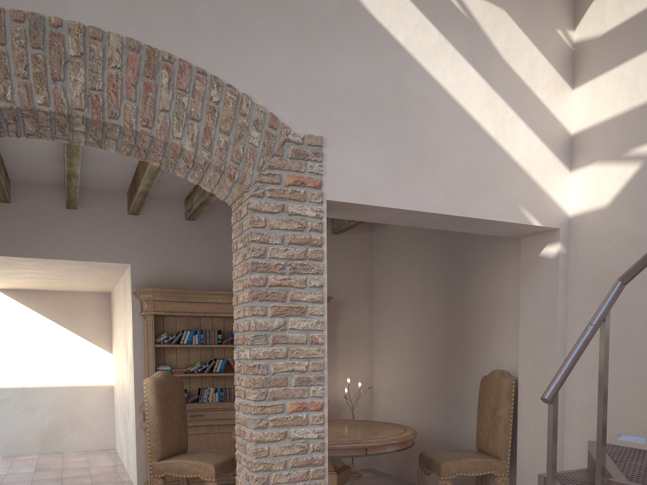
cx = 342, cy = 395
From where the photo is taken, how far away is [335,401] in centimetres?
656

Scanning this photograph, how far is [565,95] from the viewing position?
13.0 ft

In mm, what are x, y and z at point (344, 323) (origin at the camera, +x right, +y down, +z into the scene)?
(13, -828, 6542)

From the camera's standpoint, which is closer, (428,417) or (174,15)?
(174,15)

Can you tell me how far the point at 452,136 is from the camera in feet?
11.7

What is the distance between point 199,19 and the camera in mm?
2884

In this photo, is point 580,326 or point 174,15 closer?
point 174,15

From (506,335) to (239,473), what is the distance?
2504 millimetres

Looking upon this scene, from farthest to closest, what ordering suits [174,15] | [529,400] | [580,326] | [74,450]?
[74,450], [529,400], [580,326], [174,15]

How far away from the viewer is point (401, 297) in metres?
6.11

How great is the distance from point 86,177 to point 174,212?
0.91 metres

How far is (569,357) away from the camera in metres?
2.54

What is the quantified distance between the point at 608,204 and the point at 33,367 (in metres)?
7.25

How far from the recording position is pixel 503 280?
4673 millimetres

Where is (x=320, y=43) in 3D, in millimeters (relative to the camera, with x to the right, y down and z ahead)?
(-123, -1944, 3166)

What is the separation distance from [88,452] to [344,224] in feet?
15.8

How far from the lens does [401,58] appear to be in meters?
3.39

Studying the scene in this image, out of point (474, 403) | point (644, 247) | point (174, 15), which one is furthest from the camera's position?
point (474, 403)

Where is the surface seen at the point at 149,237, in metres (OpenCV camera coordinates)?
(-1.89, -1.54, 5.58)

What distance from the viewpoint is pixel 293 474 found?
3.25 meters

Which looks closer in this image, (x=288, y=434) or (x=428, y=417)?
(x=288, y=434)

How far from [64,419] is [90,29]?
6.33m

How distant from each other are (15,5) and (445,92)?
232cm
